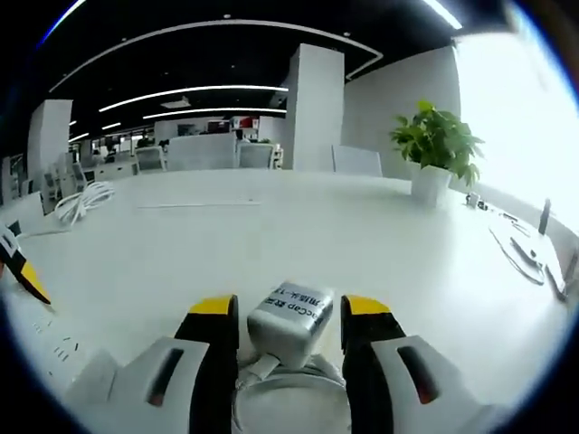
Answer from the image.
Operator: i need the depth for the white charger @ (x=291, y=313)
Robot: 8.7 centimetres
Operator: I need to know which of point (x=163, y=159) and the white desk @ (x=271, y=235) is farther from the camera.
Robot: Point (x=163, y=159)
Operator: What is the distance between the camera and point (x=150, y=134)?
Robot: 364.1 centimetres
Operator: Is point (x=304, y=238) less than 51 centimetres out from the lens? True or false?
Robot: True
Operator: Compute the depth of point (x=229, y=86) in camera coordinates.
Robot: 361.5 centimetres
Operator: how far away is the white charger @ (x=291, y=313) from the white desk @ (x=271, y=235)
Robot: 17.0 centimetres
